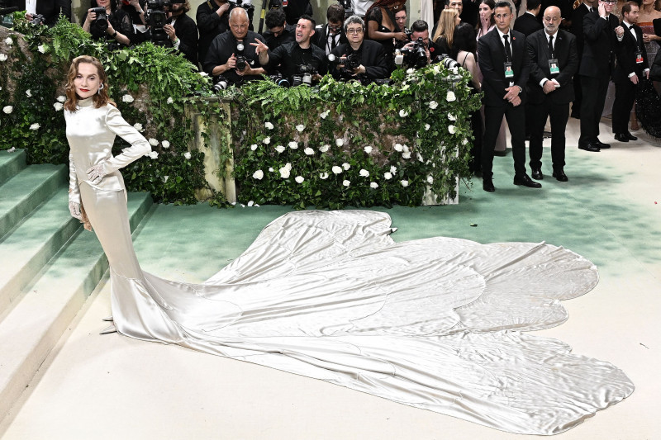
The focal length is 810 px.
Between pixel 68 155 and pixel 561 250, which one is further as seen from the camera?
pixel 68 155

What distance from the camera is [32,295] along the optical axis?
18.7 feet

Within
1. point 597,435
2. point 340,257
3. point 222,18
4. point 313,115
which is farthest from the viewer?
point 222,18

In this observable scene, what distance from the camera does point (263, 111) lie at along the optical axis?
8.11m

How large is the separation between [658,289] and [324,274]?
8.42ft

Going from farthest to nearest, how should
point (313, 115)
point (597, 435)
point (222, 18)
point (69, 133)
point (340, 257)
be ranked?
point (222, 18), point (313, 115), point (340, 257), point (69, 133), point (597, 435)

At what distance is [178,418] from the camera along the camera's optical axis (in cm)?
445

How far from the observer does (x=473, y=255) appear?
6.71 metres

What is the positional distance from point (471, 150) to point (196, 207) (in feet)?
11.1

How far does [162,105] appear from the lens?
8.10 meters

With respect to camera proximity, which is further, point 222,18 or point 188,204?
point 222,18

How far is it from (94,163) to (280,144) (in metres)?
3.22

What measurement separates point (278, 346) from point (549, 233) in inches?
134

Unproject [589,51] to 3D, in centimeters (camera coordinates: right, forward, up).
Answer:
(342, 1073, 223)

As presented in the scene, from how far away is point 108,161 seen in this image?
200 inches

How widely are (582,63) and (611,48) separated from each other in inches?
17.6

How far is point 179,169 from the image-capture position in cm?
831

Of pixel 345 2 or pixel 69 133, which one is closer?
pixel 69 133

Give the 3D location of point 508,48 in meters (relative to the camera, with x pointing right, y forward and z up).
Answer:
(1.94, 8.87, 1.88)

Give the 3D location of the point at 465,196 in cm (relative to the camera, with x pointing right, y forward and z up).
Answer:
(146, 880, 26)

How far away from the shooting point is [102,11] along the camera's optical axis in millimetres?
8773

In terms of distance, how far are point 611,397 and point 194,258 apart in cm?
367

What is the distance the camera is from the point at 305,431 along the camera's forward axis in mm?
4332
